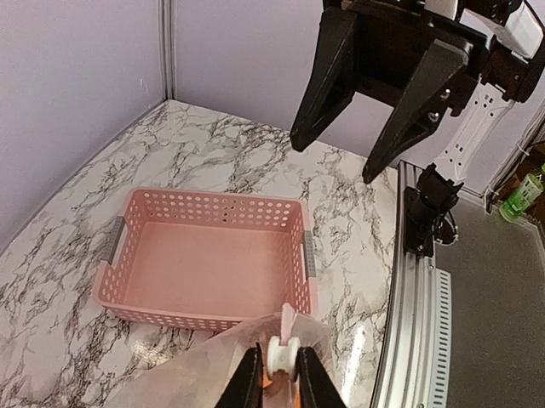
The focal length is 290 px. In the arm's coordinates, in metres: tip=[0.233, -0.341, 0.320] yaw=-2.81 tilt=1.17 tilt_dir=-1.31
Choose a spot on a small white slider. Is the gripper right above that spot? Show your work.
Small white slider: pixel (280, 355)
Spot straight below the gripper: (280, 358)
Error right in the picture ~ -0.002 m
Error up in the picture ~ -0.002 m
Picture right, in the arm's axes = (cos(yaw), sin(yaw)) = (cos(-2.81), sin(-2.81)) = (-0.946, -0.326)
Picture up, in the arm's axes = (-sin(yaw), cos(yaw)) = (0.326, -0.946)
Move = error right * picture right + error up * picture up = -0.002 * (-0.946, -0.326) + (-0.002) * (0.326, -0.946) = (0.001, 0.003) m
Goal = tip + move = (0.233, -0.341) + (0.001, 0.003) = (0.234, -0.338) m
Length of the move = sqrt(0.001**2 + 0.003**2) = 0.003 m
Lined up (within 0.02 m)? 0.003 < 0.02, so yes
